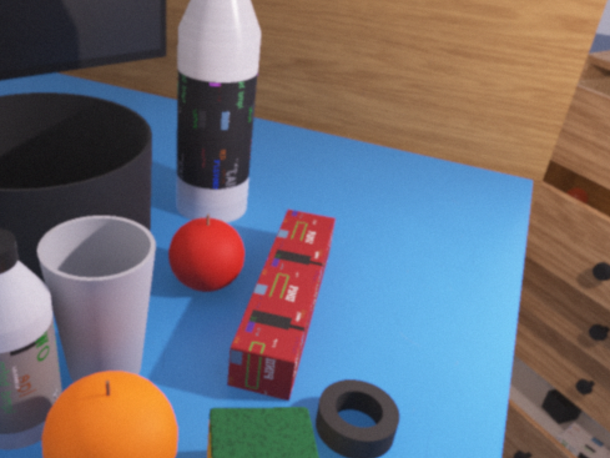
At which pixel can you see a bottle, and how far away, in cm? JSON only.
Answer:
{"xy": [3, 342], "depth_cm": 34.5}

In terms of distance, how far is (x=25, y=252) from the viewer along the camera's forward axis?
470 mm

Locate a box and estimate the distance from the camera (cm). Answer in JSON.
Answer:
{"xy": [281, 307], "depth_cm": 48.8}

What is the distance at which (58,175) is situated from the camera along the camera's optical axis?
25.41 inches

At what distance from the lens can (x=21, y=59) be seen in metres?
0.702

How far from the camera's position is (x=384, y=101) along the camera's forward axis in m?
0.839

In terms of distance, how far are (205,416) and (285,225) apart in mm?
209

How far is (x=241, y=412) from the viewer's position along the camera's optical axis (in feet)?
1.289

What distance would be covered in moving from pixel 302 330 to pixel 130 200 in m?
0.176

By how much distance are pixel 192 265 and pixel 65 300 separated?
0.144m

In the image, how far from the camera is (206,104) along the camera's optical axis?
1.912ft

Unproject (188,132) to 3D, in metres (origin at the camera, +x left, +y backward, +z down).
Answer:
(0.111, -0.604, -0.092)

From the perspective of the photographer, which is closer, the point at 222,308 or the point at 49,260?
the point at 49,260

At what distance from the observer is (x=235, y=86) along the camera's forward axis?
22.84 inches

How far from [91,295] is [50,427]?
8.2cm

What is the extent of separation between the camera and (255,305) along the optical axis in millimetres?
487

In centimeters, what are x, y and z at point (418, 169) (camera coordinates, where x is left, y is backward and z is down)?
(-13.8, -81.5, -7.4)

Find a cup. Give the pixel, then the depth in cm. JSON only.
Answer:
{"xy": [99, 305], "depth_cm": 38.9}
